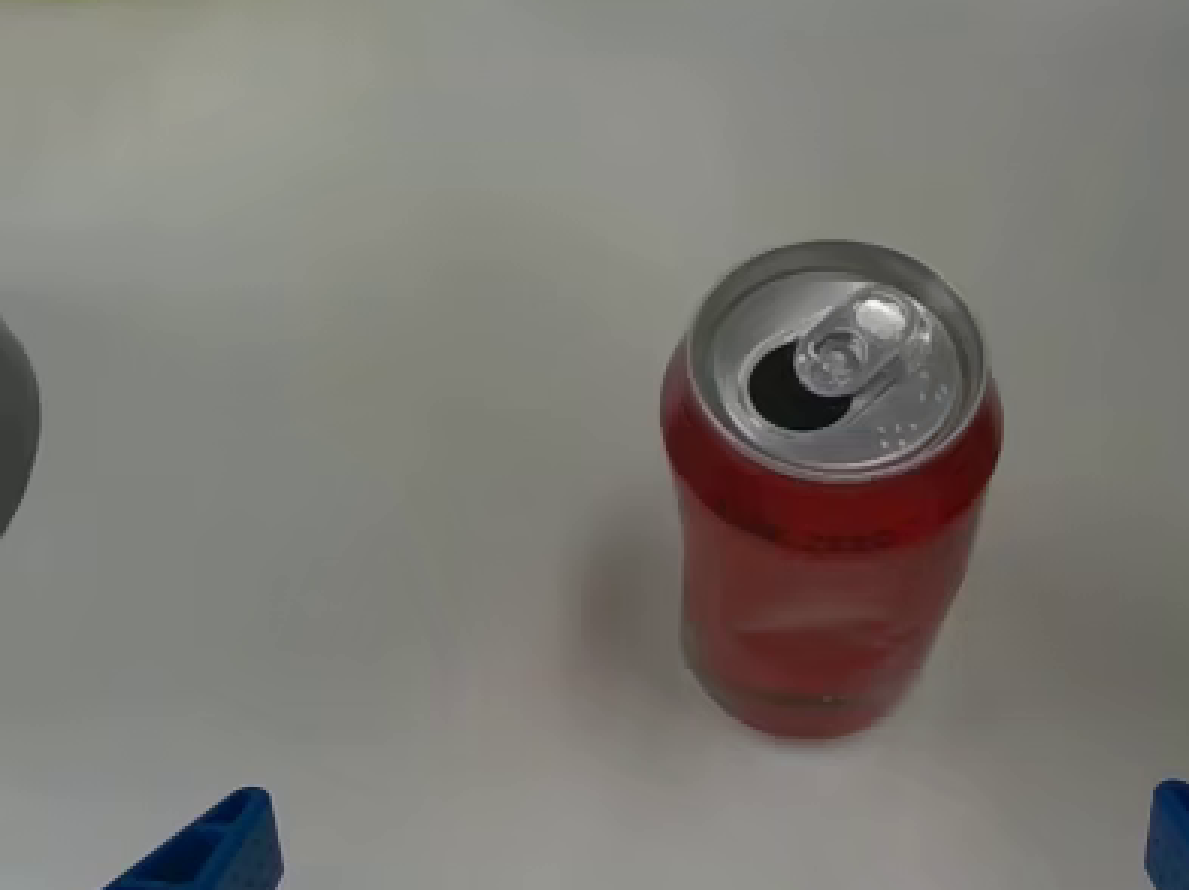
### The can at 833,458: how wide (m)?
0.059 m

### what is distance of the can at 833,458 to the camera
Answer in m.
0.207 m

